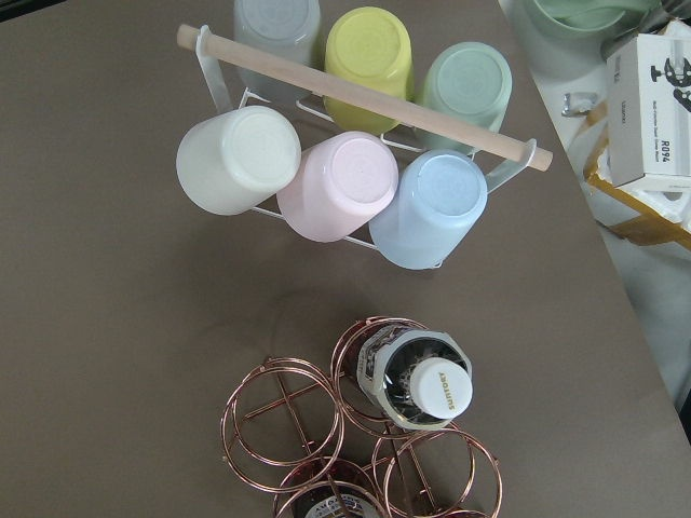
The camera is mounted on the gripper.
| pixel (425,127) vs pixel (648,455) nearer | pixel (425,127) |
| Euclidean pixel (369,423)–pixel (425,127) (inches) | 11 |
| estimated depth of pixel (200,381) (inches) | 18 |
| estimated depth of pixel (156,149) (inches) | 19 |
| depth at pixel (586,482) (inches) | 19 |
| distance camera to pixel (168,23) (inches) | 19 |
